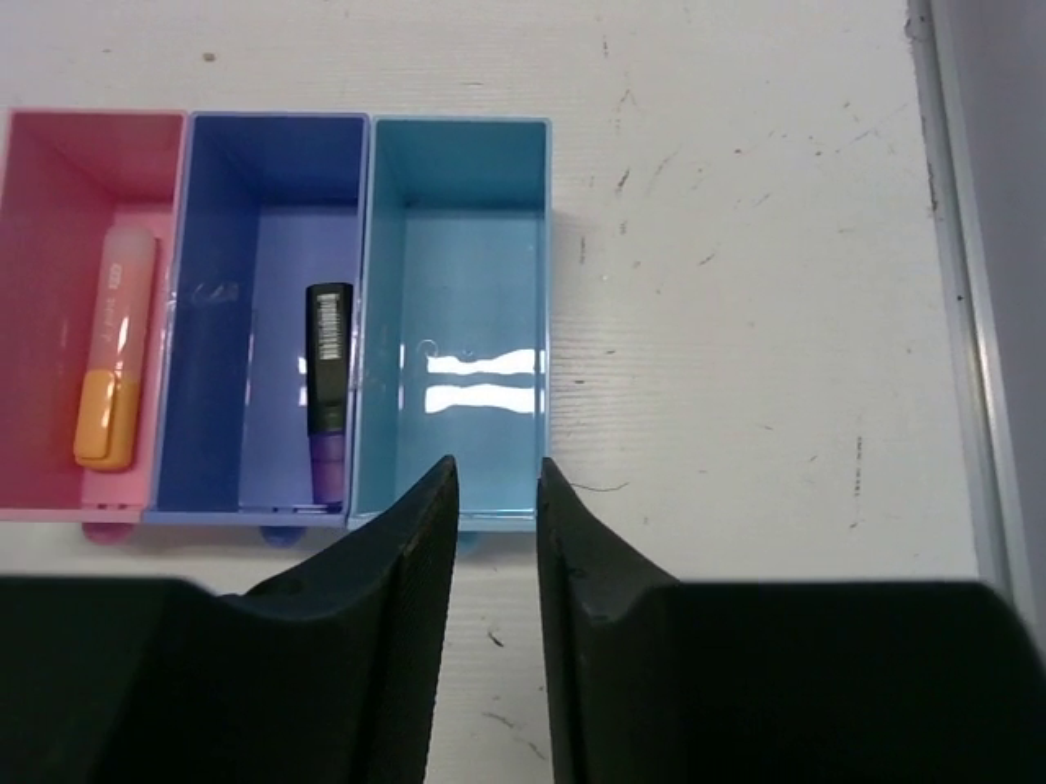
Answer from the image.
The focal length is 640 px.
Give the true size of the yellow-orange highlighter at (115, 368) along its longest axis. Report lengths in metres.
Somewhere around 0.120 metres.
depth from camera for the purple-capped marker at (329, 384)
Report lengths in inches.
Around 11.5 inches.
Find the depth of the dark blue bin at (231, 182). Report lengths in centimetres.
It's roughly 29.2 centimetres from the lens.
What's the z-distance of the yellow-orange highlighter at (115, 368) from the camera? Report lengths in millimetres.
297 millimetres, roughly.
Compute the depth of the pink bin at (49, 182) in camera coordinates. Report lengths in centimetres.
27.8 centimetres from the camera.
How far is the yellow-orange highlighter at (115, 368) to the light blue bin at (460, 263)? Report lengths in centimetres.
Close to 17.0 centimetres.
